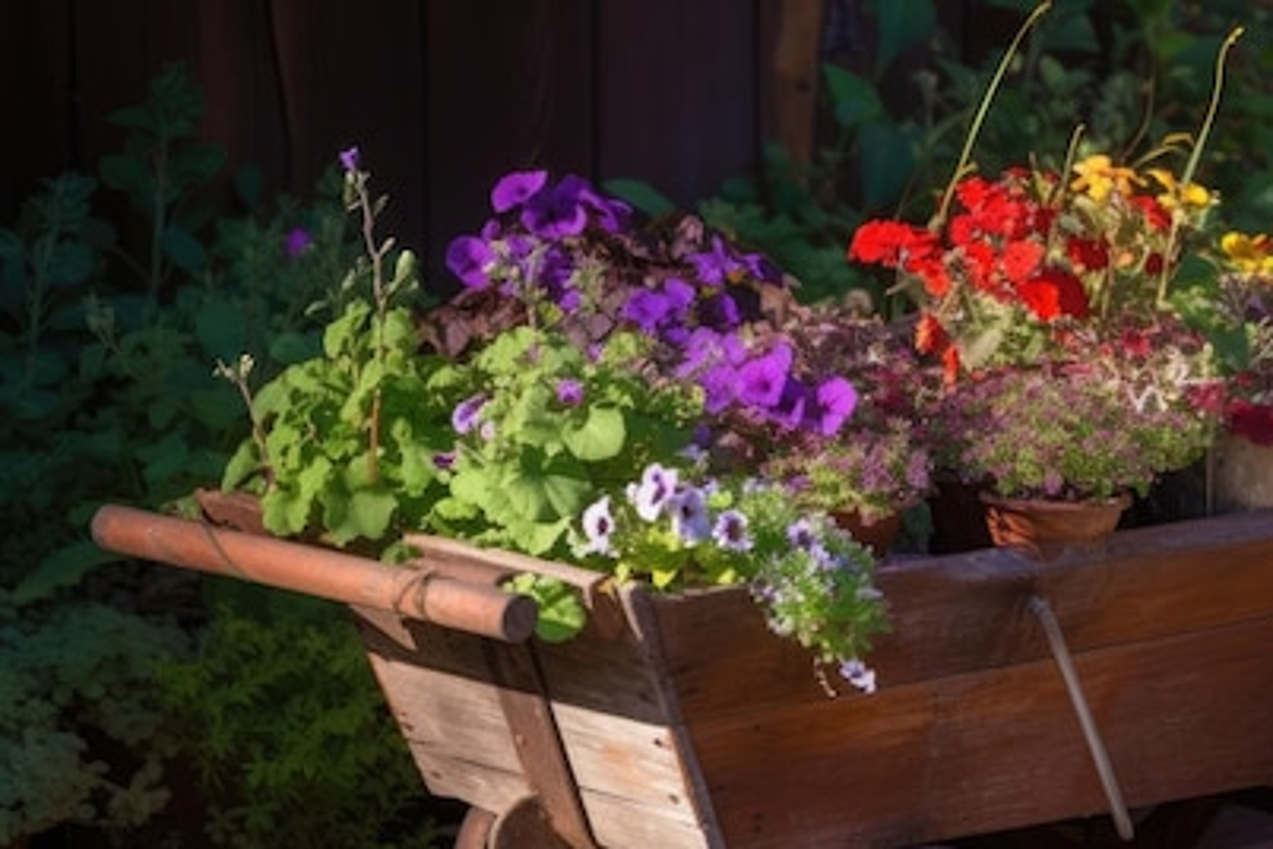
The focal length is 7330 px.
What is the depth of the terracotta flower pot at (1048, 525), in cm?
835.7
